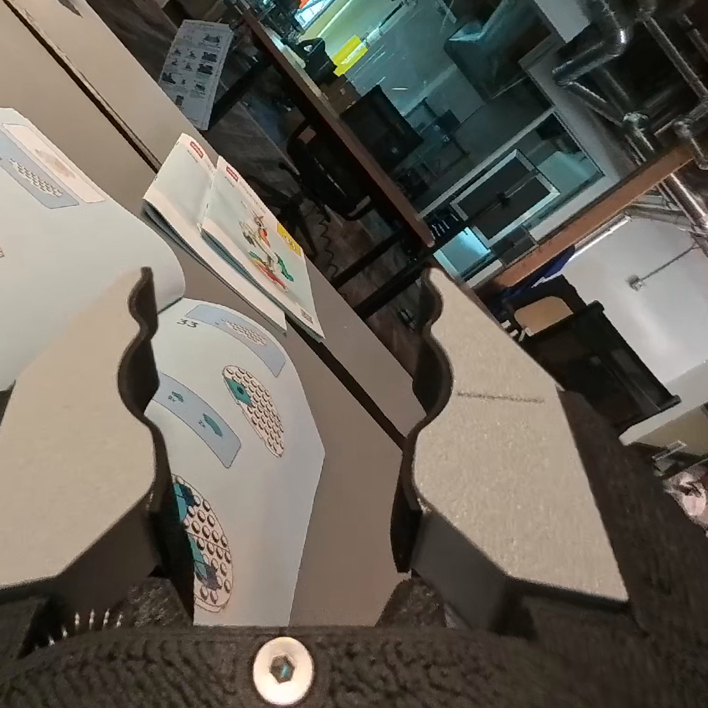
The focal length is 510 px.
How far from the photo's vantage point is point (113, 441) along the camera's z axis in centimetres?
7.7

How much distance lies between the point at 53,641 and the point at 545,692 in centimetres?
5.4

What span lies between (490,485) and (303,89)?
223.7 cm

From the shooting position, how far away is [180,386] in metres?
0.18

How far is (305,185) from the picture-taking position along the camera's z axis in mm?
2770

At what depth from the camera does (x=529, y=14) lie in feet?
16.21

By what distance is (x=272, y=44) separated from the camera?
75.98 inches

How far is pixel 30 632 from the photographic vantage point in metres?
0.06

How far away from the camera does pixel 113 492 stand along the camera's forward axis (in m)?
0.07

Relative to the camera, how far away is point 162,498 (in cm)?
7.2

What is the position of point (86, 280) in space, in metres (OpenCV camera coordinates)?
(-0.107, -0.029, 0.189)

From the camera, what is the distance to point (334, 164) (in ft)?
9.45

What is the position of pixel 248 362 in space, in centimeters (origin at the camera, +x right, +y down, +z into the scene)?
(-5.0, 0.3, 23.1)

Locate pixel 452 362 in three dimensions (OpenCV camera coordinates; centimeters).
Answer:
(1.7, 0.1, 10.1)

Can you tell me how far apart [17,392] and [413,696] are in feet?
0.25

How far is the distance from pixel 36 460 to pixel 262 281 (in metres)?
0.30
